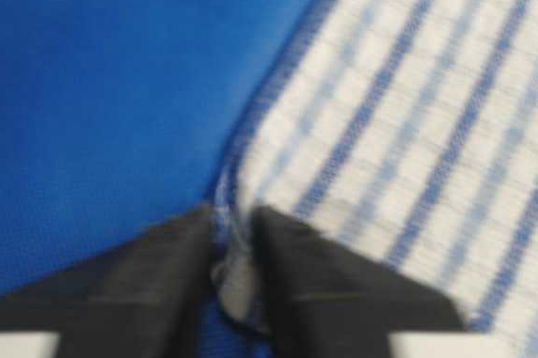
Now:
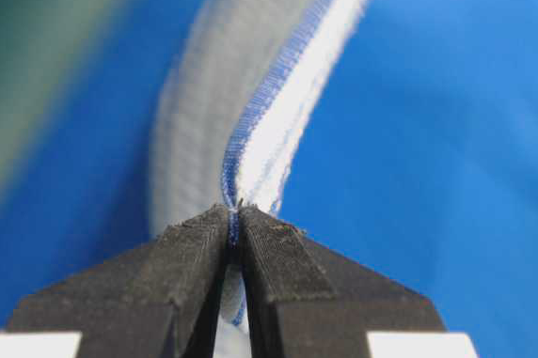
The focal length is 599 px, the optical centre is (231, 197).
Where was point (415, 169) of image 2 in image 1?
out of view
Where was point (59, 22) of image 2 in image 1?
out of view
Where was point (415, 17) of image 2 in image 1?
out of view
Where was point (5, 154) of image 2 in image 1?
out of view
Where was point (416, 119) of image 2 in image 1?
out of view
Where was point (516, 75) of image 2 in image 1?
out of view
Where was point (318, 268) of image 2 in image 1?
on the gripper
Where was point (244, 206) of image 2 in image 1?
moved
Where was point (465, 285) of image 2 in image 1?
out of view
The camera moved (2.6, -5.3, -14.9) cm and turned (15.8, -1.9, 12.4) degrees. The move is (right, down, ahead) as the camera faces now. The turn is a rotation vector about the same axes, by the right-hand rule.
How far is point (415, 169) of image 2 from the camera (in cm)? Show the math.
Match in image 1: out of view, so can't triangulate
Depth: about 35.5 cm
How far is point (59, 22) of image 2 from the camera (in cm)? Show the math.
Match in image 1: out of view, so can't triangulate
Depth: about 46.0 cm
